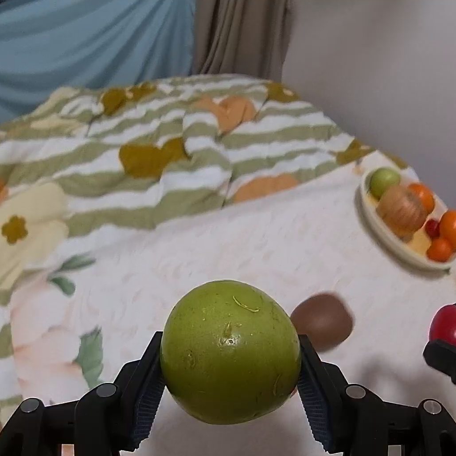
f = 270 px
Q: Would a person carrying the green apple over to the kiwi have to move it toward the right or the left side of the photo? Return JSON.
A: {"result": "right"}
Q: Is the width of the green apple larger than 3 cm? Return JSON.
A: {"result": true}
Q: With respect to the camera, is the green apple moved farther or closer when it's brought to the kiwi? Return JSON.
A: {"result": "farther"}
